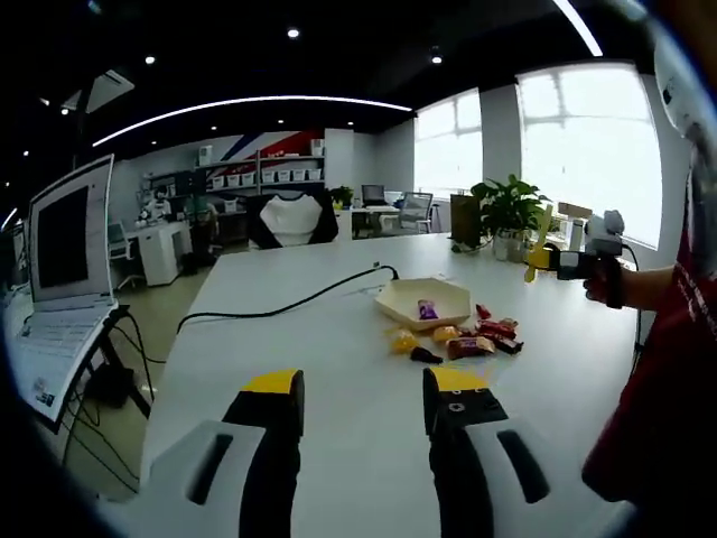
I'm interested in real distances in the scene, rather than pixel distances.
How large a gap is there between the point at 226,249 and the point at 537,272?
4.424 m

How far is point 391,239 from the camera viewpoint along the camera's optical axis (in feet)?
3.954

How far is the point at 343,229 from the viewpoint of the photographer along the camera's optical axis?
2.920m

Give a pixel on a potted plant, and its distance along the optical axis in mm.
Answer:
(510, 207), 829 mm

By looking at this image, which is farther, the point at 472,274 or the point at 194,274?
the point at 194,274

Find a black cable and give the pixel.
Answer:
(294,305)

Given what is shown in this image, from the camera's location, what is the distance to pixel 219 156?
3960 millimetres

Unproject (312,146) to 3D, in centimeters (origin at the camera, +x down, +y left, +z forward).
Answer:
(-252.2, 113.1, 442.7)

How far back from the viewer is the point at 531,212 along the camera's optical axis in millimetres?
793

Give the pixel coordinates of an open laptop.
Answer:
(67,258)

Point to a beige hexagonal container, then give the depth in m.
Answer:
[424,300], 0.504 m

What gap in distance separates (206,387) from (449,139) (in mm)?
3918

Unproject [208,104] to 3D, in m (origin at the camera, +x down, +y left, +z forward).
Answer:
(-2.429, 2.363, 2.321)

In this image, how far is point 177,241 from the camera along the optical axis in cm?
261.3

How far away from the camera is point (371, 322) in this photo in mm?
453

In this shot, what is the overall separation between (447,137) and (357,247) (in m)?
3.186

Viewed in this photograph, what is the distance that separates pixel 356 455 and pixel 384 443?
3.4cm

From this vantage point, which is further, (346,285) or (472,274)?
(472,274)

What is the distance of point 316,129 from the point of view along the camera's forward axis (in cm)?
458.6

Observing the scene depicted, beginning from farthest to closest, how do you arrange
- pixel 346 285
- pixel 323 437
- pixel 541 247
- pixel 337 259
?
pixel 337 259, pixel 346 285, pixel 541 247, pixel 323 437

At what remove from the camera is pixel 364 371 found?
318mm
